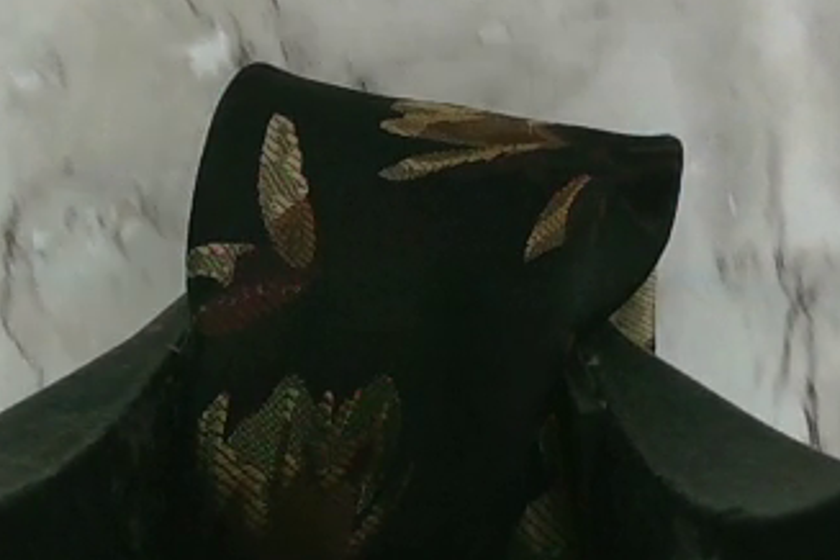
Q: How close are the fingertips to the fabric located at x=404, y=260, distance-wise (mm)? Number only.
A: 47
